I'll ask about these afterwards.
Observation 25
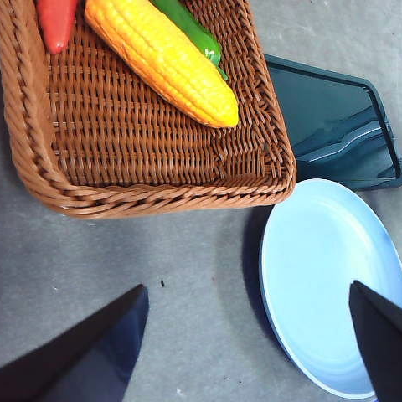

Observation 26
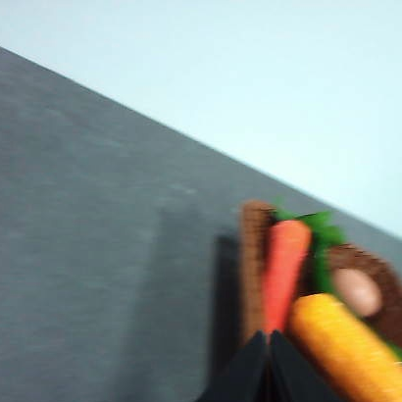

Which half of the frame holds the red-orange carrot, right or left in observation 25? left
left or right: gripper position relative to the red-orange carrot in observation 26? left
